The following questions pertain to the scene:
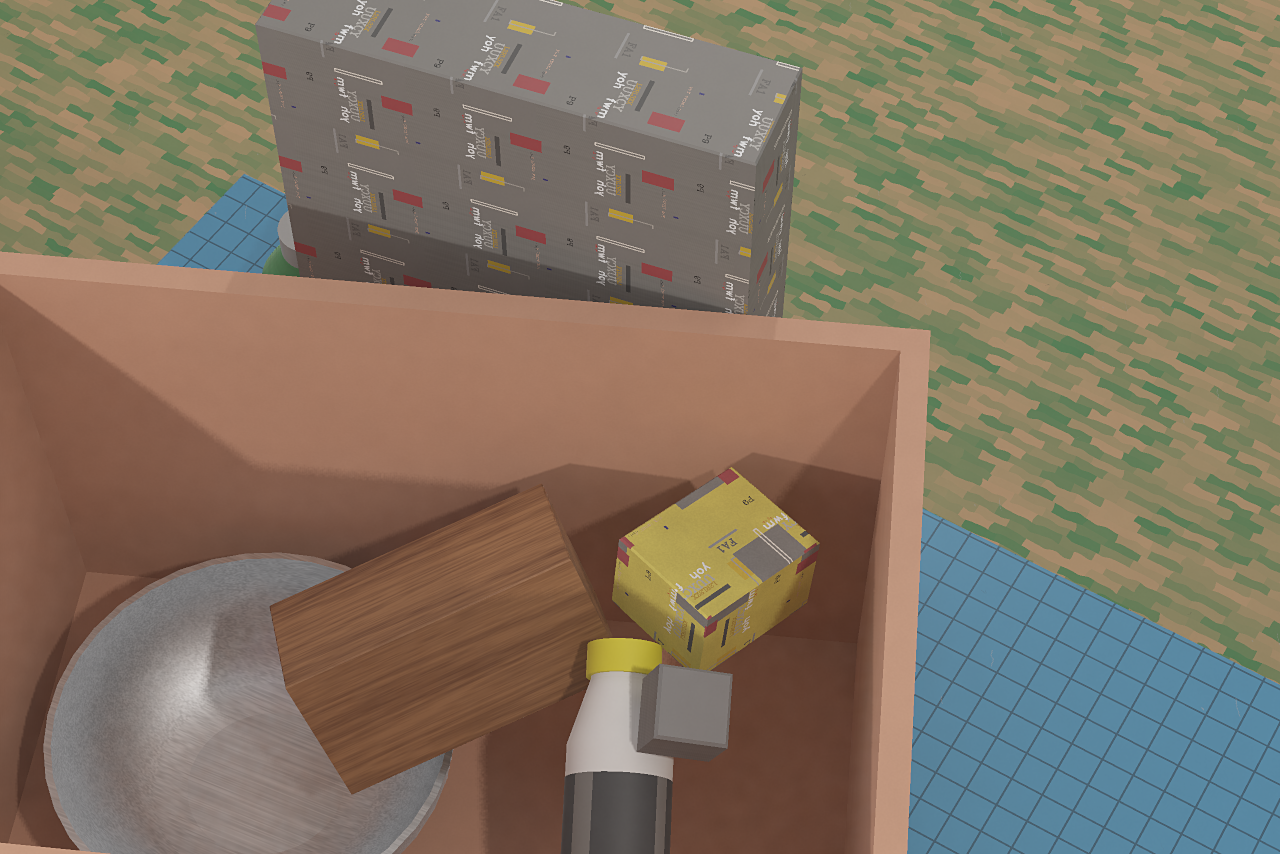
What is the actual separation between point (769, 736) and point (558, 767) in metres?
0.094

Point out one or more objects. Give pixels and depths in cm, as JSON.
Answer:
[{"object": "bottle", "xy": [610, 763], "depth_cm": 91.2}, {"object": "bowl", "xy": [211, 730], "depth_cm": 104.7}]

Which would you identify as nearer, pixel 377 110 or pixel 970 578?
pixel 377 110

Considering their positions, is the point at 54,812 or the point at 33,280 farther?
the point at 54,812

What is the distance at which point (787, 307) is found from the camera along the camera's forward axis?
198.2 centimetres

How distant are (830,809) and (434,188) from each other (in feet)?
1.061

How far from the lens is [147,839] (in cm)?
100.8

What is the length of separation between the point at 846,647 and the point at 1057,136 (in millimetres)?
1115

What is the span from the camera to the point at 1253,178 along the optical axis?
6.785 ft

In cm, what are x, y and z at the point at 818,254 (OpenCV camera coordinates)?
(15.2, -14.7, 201.6)

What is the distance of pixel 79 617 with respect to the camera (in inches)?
42.76

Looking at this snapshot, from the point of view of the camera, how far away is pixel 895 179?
206.7 cm

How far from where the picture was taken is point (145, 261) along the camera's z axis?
201.0 centimetres

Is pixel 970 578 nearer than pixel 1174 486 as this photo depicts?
Yes

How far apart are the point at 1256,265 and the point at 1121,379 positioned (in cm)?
17.7

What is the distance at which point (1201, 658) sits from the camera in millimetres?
1078

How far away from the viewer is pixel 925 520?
3.681ft

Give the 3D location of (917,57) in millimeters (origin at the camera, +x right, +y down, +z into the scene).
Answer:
(252, -336, 2154)
